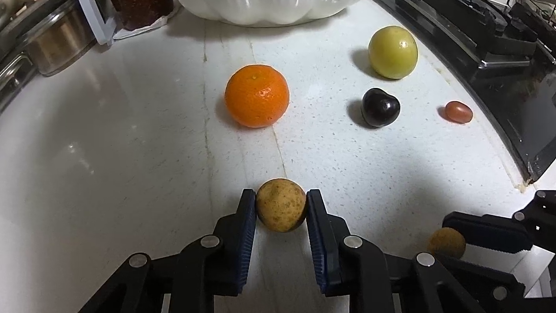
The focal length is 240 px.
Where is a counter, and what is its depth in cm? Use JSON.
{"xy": [126, 151], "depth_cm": 16.4}
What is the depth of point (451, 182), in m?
0.141
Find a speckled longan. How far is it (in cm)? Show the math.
Position in the image: (282, 211)
Opposite edges: (281, 178), (281, 232)
Span in pixels = 232 - 178 = 54 px
Physical span ≈ 2.6 cm
Distance = focal length * physical span / span in pixels = 240 * 2.6 / 54 = 11.6 cm
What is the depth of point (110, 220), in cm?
13.0
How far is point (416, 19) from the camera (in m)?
0.280
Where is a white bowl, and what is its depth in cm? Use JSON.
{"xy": [272, 5], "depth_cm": 19.9}
